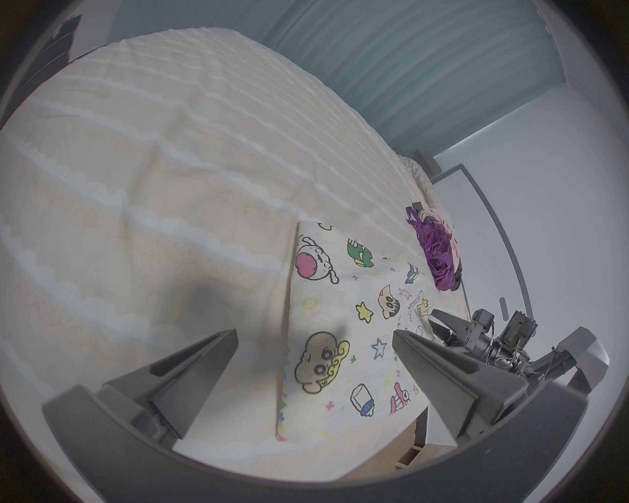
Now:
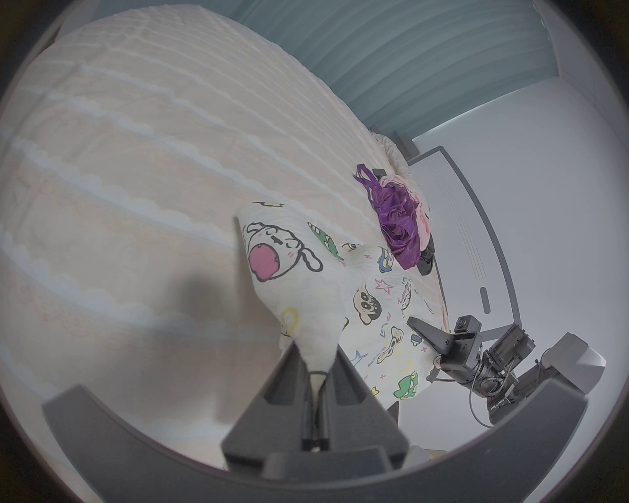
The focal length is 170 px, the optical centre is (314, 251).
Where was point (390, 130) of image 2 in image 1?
[413, 149]
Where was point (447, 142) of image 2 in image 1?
[467, 160]
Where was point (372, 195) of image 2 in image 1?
[419, 233]
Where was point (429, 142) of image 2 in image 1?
[450, 160]
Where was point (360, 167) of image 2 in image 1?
[409, 210]
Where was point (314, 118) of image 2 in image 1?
[375, 170]
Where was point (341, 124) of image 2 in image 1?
[385, 164]
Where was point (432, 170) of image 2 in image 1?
[455, 189]
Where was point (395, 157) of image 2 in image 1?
[422, 180]
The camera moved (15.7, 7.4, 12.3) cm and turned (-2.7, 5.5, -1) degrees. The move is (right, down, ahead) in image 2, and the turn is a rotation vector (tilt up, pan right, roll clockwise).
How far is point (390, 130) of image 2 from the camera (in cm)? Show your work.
Same point in image 1: (413, 149)
Lens distortion: too large to triangulate
Estimated depth ≈ 136.8 cm
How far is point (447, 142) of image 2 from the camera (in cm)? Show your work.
Same point in image 1: (467, 160)
Lens distortion: too large to triangulate
Estimated depth ≈ 107.4 cm
